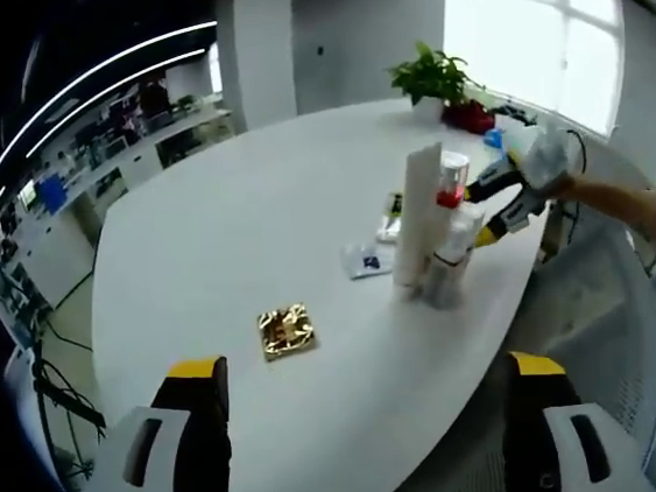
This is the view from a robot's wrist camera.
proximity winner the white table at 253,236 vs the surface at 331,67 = The white table at 253,236.
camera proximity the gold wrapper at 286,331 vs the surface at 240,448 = The surface at 240,448.
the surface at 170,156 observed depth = 254 cm.
